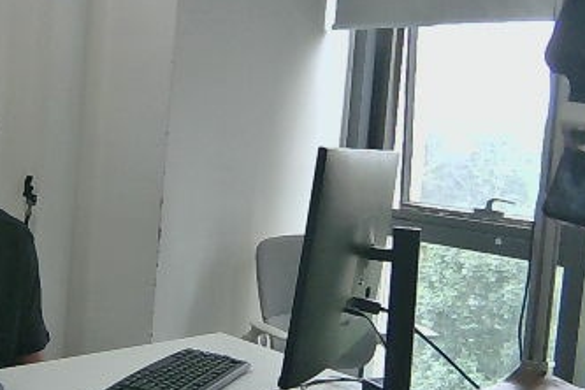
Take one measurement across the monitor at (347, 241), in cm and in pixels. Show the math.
Real size ~ 32.3 cm
Edges: (326, 368), (363, 150)
Apparent size = sqrt((363 - 326)**2 + (368 - 150)**2) = 221 px
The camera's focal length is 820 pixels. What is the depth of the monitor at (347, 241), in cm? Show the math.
Depth = focal length * real size / apparent size = 820 * 32.3 / 221 = 119.8 cm
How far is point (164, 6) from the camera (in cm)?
248.5
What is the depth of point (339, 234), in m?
1.13
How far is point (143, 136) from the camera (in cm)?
254.3
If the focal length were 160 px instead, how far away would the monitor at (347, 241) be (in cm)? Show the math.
Depth = focal length * real size / apparent size = 160 * 32.3 / 221 = 23.4 cm
